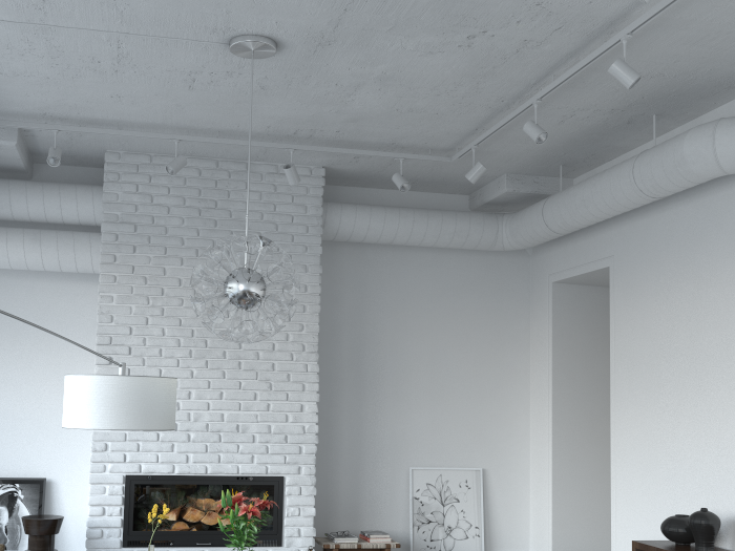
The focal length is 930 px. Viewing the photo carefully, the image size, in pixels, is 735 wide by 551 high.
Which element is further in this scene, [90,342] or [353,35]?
[90,342]

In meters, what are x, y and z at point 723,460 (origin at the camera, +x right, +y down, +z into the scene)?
(2.07, 1.08, 5.48)

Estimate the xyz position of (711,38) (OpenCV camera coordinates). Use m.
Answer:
(1.69, -1.17, 4.73)

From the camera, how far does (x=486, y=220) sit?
25.2 feet

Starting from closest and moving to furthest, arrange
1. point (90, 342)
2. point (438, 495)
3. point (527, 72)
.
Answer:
point (527, 72) < point (90, 342) < point (438, 495)

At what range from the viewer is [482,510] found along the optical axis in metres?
7.77

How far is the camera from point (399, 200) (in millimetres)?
8001

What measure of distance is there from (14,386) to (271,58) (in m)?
3.58

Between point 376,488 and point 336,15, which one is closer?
point 336,15

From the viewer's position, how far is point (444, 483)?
7.74 metres

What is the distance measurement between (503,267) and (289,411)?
7.91ft

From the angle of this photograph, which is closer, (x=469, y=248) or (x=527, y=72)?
(x=527, y=72)

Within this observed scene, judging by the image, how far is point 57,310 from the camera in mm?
7166

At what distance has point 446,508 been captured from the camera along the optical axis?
7698 millimetres

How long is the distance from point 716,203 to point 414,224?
247 cm

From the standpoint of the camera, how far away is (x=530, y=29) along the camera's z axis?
4.64 m

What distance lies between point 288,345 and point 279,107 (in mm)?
1949

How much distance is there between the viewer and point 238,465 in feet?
22.3

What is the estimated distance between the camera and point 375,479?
7.63m

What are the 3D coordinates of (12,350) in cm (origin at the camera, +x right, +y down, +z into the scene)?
(-274, 57, 704)

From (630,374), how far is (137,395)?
13.5 ft

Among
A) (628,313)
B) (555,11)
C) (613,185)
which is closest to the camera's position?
(555,11)

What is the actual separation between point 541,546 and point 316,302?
280 cm
